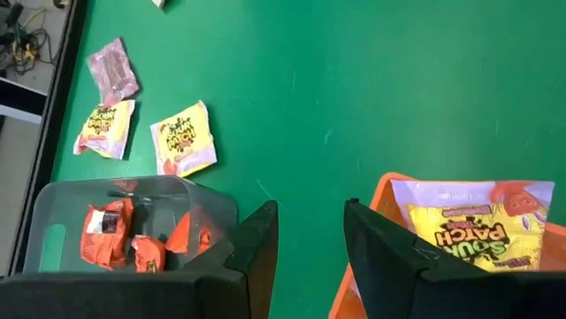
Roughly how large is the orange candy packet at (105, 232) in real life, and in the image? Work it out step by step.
True size ≈ 6.6 cm
Edges: (101, 266), (109, 204)
Apparent size = √((109 - 101)² + (266 - 204)²) = 63 px
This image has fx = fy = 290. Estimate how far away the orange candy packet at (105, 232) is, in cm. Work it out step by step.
Distance from the camera = focal length × true size / apparent size = 290 × 6.6 / 63 = 30.4 cm
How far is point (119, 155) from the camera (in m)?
0.363
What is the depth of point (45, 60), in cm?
206.6
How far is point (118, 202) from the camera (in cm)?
32.6
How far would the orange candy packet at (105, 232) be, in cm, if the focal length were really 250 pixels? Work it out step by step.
Distance from the camera = focal length × true size / apparent size = 250 × 6.6 / 63 = 26.2 cm
